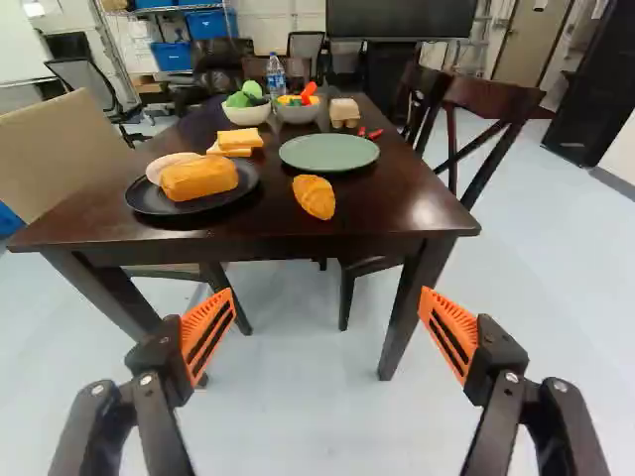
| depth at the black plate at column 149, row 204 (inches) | 17.1 |
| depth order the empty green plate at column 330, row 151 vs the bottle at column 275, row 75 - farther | bottle |
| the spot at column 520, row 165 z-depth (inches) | 93.1 |
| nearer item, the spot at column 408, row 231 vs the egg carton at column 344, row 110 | spot at column 408, row 231 |
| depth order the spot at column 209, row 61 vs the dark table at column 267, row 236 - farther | spot at column 209, row 61 |
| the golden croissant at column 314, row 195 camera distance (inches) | 15.9 |
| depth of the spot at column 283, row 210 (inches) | 17.1 |
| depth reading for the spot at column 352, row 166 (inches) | 21.7 |
